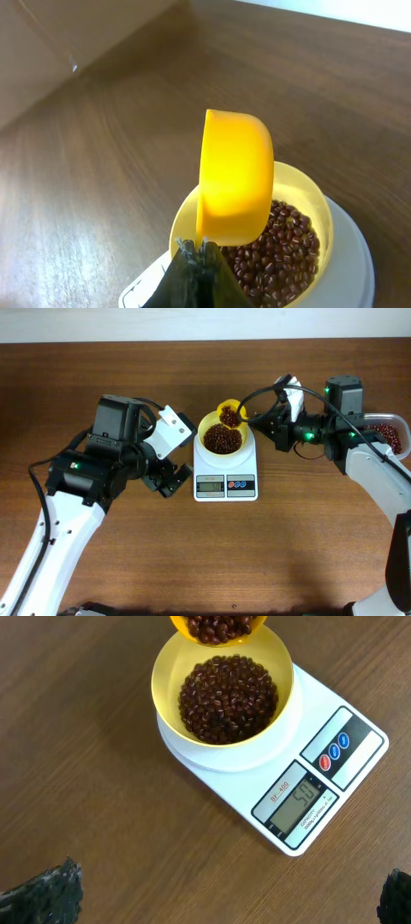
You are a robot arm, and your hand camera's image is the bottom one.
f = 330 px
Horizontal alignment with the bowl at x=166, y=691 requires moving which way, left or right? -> Left.
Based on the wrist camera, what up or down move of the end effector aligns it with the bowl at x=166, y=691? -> Up: 9 millimeters.
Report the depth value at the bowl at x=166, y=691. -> Roughly 291 millimeters.
